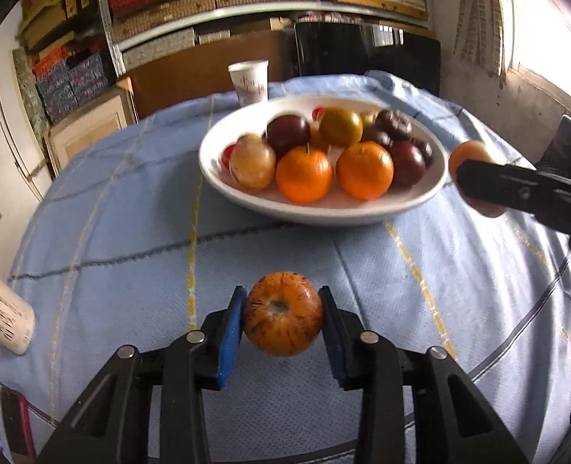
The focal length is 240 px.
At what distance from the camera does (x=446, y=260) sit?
0.508 feet

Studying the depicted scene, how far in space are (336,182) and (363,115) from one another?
0.337ft

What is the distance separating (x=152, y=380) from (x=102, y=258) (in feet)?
0.60

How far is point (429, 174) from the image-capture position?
7.50 inches

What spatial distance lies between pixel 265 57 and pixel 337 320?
128.4 cm

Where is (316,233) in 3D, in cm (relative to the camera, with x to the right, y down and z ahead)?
(2.4, 0.1, 18.2)

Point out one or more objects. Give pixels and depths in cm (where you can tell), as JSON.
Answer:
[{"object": "white bowl", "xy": [224, 178]}, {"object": "paper cup", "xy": [249, 82], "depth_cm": 34.8}, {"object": "striped orange fruit", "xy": [283, 314], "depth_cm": 9.9}, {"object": "white can", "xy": [4, 318]}, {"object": "tan fruit", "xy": [252, 167], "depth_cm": 17.9}, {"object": "blue checked tablecloth", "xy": [113, 220], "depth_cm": 21.5}]

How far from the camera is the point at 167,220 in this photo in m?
0.21

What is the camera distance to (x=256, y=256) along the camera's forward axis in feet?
0.56

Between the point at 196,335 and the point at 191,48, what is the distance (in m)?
1.29

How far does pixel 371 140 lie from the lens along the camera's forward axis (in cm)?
19.4

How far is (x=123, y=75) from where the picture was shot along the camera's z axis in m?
0.80

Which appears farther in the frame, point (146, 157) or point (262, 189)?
point (146, 157)

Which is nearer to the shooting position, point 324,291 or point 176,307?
point 324,291

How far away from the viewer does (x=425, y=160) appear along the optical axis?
0.653 ft

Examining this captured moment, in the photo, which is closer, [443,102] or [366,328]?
[366,328]

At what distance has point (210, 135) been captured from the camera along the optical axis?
0.24m

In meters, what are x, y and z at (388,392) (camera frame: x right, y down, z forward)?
(0.029, 0.045, 0.050)
